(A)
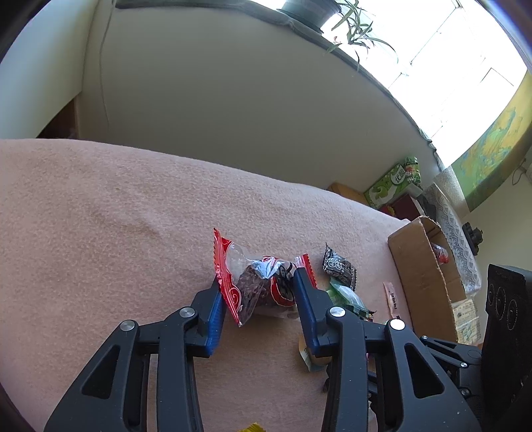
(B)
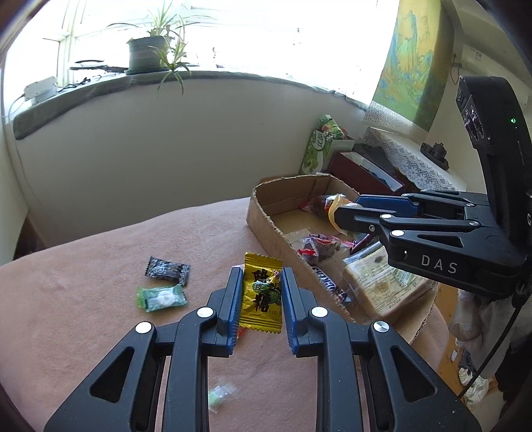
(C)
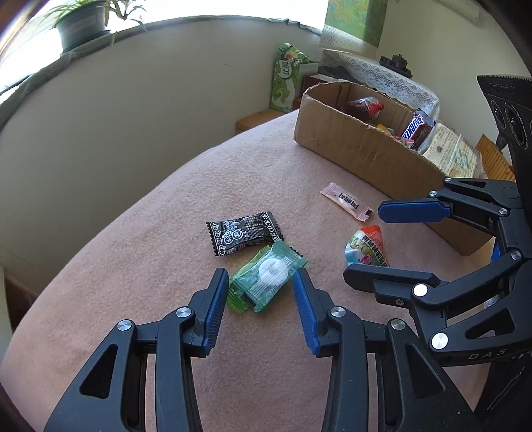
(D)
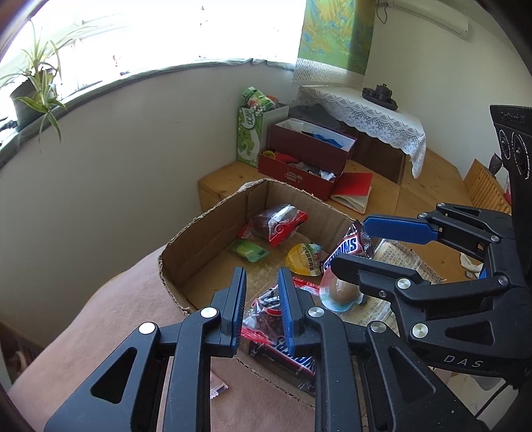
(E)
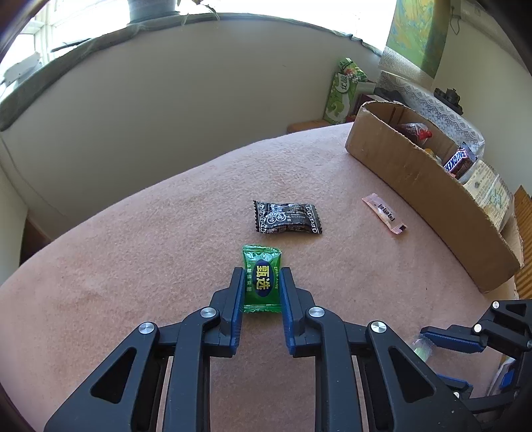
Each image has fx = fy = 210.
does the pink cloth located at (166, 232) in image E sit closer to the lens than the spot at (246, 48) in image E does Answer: Yes
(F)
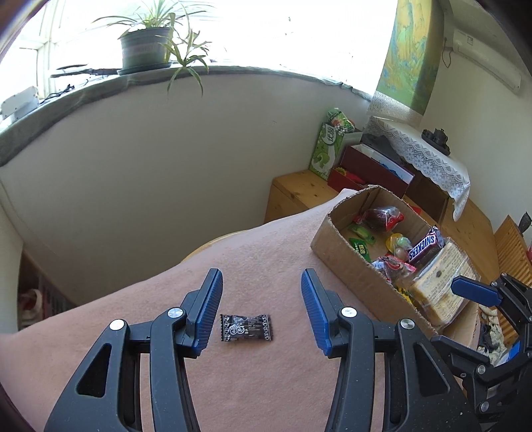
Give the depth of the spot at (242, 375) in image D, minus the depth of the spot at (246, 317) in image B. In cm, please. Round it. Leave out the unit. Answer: 5
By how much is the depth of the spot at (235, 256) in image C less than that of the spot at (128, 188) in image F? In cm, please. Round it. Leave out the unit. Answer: 33
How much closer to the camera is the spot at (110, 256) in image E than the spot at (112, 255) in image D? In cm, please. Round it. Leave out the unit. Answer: 42
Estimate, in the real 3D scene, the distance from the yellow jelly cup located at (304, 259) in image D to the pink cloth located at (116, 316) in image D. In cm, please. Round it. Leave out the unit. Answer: 22
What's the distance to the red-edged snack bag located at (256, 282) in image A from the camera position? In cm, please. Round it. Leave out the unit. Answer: 11
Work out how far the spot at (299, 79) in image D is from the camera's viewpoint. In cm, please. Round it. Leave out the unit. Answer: 83
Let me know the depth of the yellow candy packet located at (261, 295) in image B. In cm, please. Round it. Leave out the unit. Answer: 11
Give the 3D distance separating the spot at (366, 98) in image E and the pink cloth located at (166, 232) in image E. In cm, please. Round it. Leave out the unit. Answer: 88
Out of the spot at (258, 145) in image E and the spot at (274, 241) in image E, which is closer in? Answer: spot at (274, 241) in image E
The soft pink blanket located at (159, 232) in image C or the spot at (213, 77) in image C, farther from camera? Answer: spot at (213, 77) in image C
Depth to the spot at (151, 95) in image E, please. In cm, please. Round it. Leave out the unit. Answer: 38
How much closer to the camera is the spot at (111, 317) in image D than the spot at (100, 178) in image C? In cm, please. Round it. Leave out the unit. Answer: 24
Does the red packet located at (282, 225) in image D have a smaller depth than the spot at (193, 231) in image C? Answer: No
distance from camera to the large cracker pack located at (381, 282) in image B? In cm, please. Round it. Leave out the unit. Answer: 20
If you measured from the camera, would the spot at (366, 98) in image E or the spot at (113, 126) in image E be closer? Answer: spot at (113, 126) in image E
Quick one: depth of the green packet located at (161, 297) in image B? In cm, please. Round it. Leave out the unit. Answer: 19
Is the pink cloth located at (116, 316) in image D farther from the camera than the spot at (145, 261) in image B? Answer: No
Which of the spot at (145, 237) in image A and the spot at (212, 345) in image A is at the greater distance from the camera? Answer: spot at (145, 237) in image A
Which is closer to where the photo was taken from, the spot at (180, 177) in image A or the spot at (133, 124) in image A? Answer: spot at (180, 177) in image A
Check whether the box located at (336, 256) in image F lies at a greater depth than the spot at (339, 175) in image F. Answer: No
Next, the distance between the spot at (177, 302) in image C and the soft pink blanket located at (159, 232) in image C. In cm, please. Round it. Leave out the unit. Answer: 6
